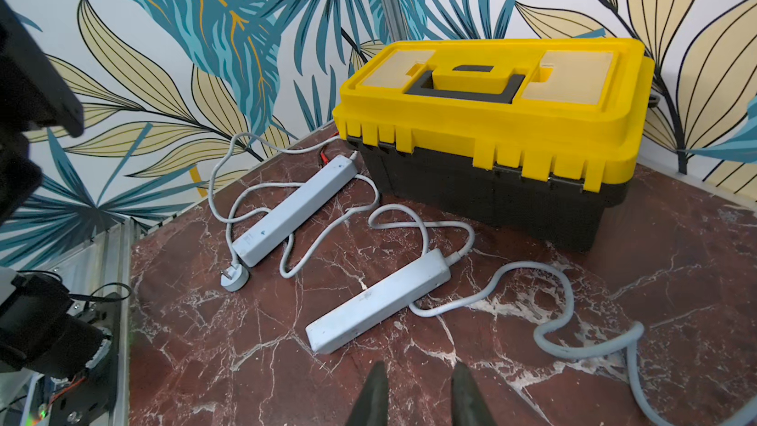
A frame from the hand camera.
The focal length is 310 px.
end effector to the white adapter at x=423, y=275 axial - 21.6 centimetres
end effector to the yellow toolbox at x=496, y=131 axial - 24.1 centimetres
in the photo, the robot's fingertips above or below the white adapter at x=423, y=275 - below
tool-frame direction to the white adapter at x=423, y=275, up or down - down
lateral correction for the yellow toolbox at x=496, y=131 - right
